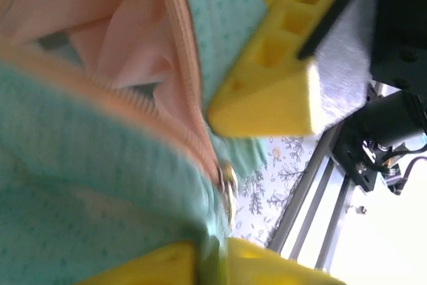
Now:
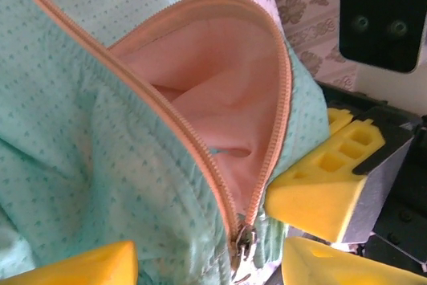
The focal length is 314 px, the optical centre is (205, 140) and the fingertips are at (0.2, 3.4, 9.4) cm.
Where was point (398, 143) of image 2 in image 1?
out of view
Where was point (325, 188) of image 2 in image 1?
[270, 91]
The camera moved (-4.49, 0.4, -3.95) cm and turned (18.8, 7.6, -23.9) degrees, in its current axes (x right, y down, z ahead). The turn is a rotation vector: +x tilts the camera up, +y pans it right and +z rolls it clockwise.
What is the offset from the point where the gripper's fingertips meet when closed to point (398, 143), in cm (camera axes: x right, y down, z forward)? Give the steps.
Match in image 1: out of view, so can't triangulate
Depth by eye ≈ 13.5 cm
Right of the camera = (x - centre x) × depth / focal length = (398 - 205) × 13.5 / 314 = 8.3 cm
Down from the camera = (y - centre y) × depth / focal length = (143 - 140) × 13.5 / 314 = 0.1 cm
Offset = (right, down, depth) - fingertips = (8.3, 0.1, 13.5) - (0.2, 3.4, 9.4) = (8.1, -3.3, 4.1) cm
Would the fingertips close on that exact spot? no
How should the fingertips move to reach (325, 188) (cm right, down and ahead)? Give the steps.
Match in image 1: (270, 91)
Lens distortion: small
Corrected for the turn = (270, 91) rotated by (-18.8, -7.6, 23.9) degrees = (222, 214)
Parallax in x = 222 - 325 = -103 px
Pixels from centre = 222 - 205 = 17 px
Depth = (focal length × move right - pixels from centre × move ahead) / parallax = (314 × (-4.49) - 17 × (-3.95)) / (-103) = (-1409.86 - (-67.15)) / (-103) = -1342.71 / (-103) = 13.0 cm
Right of the camera = (x - centre x) × depth / focal length = (325 - 205) × 13.0 / 314 = 5.0 cm
Down from the camera = (y - centre y) × depth / focal length = (188 - 140) × 13.0 / 314 = 2.0 cm
Offset = (right, down, depth) - fingertips = (5.0, 2.0, 13.0) - (0.2, 3.4, 9.4) = (4.8, -1.4, 3.6) cm
Would the fingertips close on that exact spot? no
